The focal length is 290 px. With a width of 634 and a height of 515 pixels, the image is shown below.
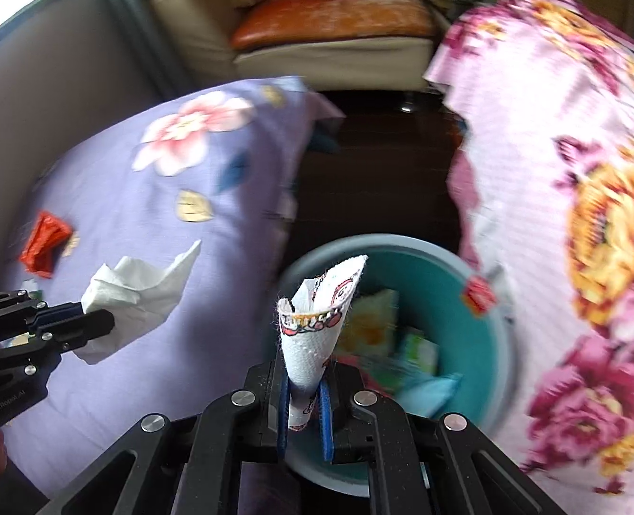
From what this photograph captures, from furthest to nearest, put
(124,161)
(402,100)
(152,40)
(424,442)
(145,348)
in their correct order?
(402,100) → (152,40) → (124,161) → (145,348) → (424,442)

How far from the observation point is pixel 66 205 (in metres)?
0.318

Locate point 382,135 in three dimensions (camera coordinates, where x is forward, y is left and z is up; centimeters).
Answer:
(96.7, -23.7, 43.9)

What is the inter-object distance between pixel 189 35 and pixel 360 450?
3.465 feet

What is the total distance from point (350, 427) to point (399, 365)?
30.1 cm

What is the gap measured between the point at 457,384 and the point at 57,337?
1.214ft

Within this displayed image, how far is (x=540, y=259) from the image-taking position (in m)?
0.226

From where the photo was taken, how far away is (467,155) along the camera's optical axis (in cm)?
43.7

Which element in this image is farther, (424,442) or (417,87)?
(417,87)

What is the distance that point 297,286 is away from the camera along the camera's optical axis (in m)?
0.267

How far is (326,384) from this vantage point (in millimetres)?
84

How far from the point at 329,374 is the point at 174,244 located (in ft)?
0.668

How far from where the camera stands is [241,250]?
23.2 cm

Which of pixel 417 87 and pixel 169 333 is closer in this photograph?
pixel 169 333

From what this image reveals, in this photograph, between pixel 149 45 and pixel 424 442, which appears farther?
pixel 149 45

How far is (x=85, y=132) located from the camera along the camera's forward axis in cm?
60.0

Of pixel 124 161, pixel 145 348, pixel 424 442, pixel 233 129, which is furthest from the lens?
pixel 124 161

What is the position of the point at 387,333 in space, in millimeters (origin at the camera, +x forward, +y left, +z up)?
(350, -89, -95)

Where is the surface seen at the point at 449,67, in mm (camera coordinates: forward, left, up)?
(413, -246, 350)

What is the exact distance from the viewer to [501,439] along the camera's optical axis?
171 mm

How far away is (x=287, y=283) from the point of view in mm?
263

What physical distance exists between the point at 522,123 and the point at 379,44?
26.27 inches

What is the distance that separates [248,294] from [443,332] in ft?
0.816
